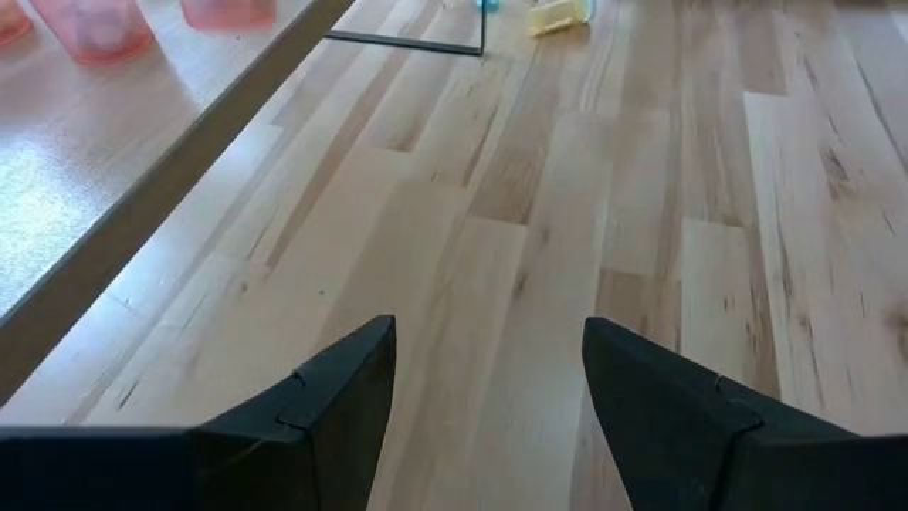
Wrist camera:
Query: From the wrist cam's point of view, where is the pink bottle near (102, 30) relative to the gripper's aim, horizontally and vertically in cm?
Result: Left 10.5cm, up 7.1cm
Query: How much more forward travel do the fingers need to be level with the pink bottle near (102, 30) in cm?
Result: About 3.8cm
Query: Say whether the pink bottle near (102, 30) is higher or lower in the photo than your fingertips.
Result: Higher
